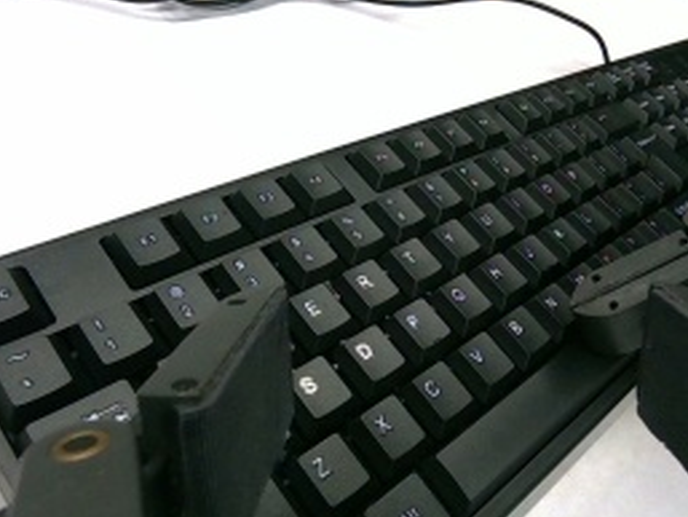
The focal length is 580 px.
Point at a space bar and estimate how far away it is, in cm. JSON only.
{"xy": [477, 462], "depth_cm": 15.2}
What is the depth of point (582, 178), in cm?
24.2
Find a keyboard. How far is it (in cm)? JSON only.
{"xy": [429, 234], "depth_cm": 19.6}
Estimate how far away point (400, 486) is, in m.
0.14
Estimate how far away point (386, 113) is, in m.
0.27
